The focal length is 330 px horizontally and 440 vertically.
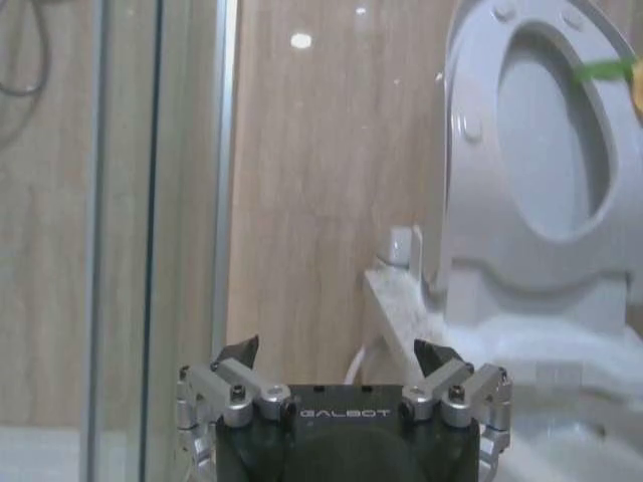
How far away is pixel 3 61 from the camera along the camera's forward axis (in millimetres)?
780

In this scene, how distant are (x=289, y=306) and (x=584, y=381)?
2.032 feet

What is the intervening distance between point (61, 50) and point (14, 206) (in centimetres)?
30.6

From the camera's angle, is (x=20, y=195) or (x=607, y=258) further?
(x=20, y=195)

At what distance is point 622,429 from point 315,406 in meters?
0.631

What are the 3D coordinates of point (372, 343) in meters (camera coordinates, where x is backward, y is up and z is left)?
(-0.647, -0.144, -0.090)

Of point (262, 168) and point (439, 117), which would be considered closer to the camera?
point (439, 117)

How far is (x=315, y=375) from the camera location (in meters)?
0.877

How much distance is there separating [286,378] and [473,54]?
69.6cm

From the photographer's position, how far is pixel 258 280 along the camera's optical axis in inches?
33.78

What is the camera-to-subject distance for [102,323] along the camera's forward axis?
0.403m

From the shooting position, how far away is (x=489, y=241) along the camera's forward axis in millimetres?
540

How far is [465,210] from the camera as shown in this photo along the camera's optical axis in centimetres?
53.2

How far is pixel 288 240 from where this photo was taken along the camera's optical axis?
0.865 metres

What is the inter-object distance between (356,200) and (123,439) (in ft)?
2.083

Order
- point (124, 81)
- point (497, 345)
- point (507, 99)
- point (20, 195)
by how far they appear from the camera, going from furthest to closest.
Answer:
point (20, 195)
point (507, 99)
point (497, 345)
point (124, 81)

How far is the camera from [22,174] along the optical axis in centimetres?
78.5

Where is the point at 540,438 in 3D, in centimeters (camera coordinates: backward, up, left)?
(-56.2, -24.8, -36.9)

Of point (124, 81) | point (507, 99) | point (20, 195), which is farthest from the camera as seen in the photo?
point (20, 195)

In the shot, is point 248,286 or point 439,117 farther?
point 248,286

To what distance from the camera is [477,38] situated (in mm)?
590

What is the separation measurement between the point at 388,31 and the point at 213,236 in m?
0.611

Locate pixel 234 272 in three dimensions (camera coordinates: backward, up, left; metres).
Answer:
(-0.854, -0.050, 0.241)
